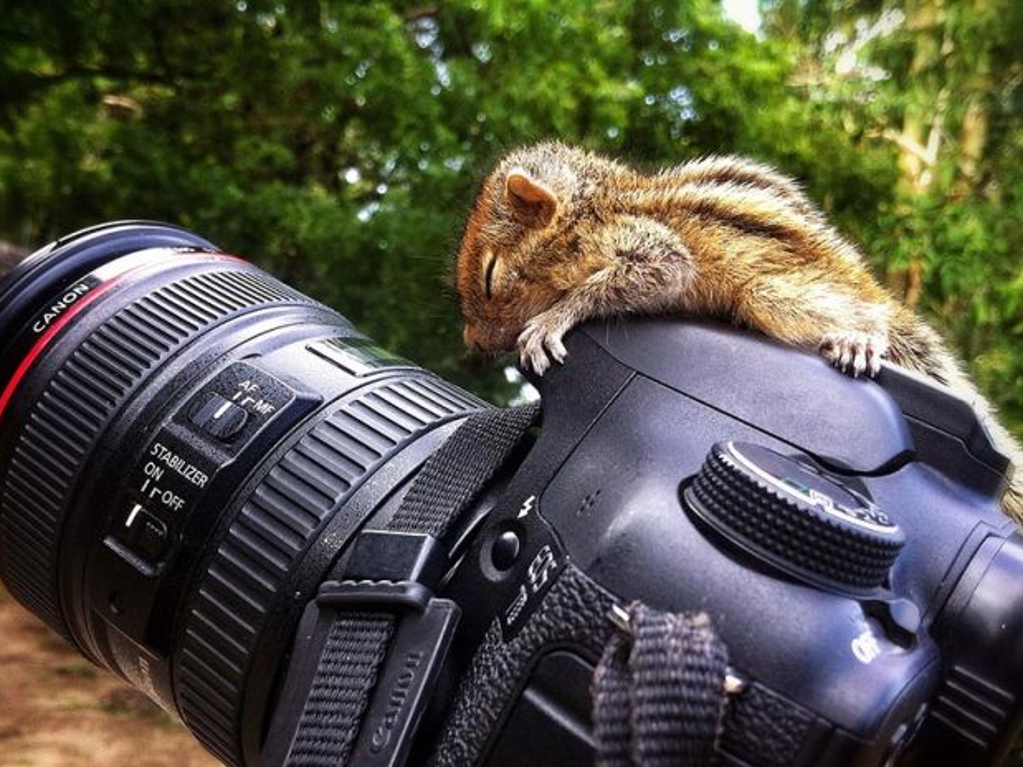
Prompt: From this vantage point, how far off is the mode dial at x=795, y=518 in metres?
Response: 0.221

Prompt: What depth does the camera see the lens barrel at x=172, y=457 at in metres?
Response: 0.300

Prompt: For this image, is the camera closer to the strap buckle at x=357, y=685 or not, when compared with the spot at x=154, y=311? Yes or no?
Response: Yes

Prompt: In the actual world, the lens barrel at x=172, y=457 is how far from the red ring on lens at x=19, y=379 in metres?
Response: 0.047

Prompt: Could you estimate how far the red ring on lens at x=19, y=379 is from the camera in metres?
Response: 0.325

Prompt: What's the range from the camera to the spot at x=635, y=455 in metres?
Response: 0.241

